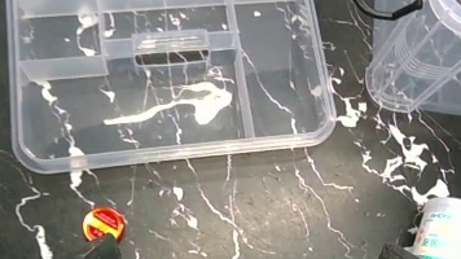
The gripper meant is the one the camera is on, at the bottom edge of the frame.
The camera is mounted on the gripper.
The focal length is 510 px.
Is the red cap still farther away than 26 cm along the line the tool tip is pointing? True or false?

False.

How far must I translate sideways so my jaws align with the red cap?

Left: 9 cm.

